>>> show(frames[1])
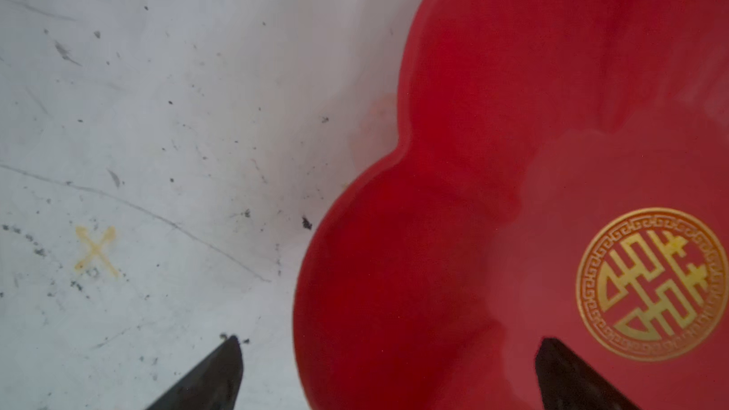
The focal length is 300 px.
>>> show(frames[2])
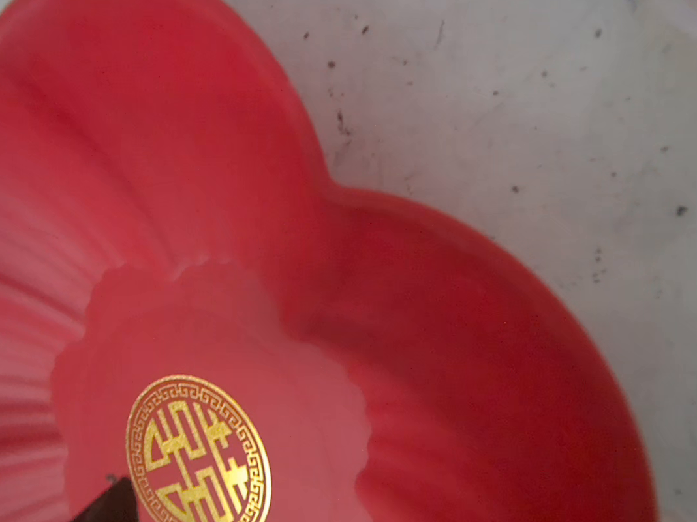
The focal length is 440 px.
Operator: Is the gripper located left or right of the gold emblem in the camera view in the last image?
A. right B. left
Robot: A.
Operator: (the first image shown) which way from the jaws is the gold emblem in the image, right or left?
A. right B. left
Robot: A.
